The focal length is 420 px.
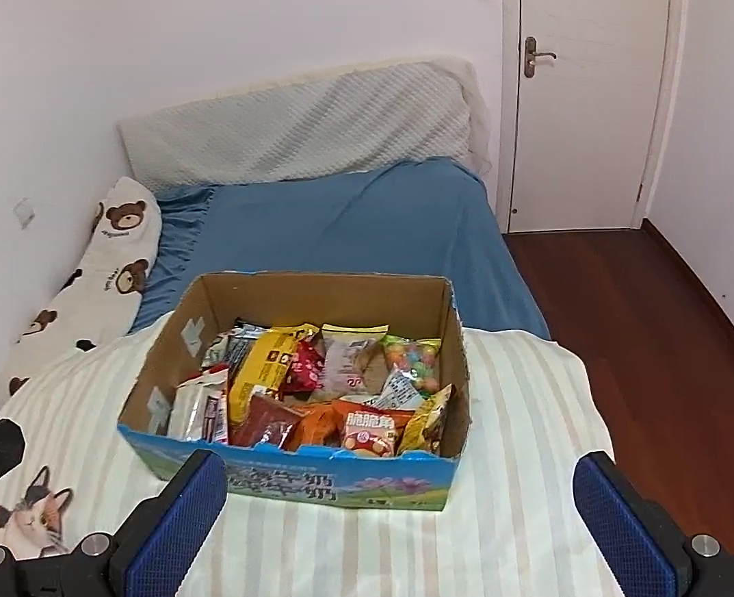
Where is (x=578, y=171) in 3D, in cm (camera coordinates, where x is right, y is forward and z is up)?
(104.4, 185.9, 65.6)

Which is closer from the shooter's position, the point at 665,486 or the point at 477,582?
the point at 477,582

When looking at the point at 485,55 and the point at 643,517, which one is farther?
the point at 485,55

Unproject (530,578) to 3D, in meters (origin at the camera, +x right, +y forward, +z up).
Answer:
(0.158, 0.325, -0.274)

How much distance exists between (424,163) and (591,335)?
99.5 centimetres

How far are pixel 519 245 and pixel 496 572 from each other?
1.879 metres

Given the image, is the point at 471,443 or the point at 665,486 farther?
the point at 665,486

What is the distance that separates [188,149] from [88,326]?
3.074 feet

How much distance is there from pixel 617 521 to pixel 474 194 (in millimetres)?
1537

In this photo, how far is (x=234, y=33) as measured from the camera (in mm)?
1423

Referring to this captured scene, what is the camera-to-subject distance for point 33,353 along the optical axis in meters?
0.951

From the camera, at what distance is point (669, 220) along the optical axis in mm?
1803

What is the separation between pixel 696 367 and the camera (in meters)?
1.336

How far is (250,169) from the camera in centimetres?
174.4

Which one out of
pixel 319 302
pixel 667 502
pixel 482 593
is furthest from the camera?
pixel 667 502

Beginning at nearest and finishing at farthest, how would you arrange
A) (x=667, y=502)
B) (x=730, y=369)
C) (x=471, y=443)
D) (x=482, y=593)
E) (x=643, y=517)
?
1. (x=643, y=517)
2. (x=482, y=593)
3. (x=471, y=443)
4. (x=667, y=502)
5. (x=730, y=369)

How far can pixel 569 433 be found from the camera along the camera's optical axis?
0.442 metres

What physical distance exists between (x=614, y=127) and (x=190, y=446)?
2137mm

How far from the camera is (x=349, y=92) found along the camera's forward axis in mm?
1568

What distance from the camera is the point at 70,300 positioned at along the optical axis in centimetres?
115.3

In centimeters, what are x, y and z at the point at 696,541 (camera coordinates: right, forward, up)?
(6.7, 5.5, -4.9)

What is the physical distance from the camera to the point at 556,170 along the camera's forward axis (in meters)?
1.862

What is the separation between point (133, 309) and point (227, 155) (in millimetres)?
827
